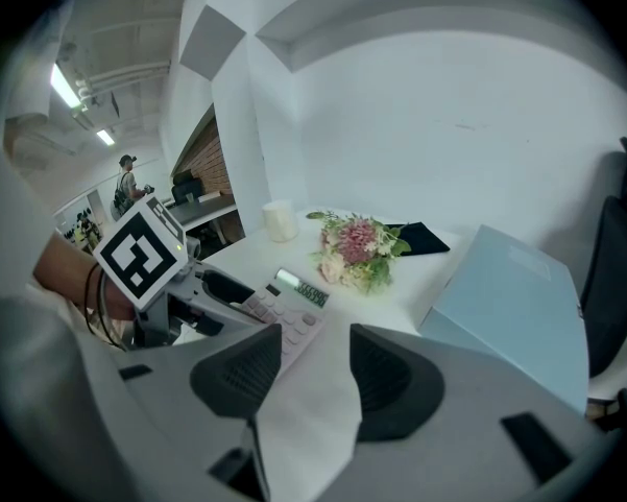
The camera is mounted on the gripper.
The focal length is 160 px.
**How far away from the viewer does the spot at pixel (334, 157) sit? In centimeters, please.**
53.5

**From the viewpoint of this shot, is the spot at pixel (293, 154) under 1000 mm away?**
yes

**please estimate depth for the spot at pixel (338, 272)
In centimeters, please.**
24.1

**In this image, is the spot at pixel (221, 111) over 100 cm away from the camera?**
no

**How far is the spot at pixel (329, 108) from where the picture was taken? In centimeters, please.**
44.1

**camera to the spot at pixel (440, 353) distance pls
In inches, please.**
2.1

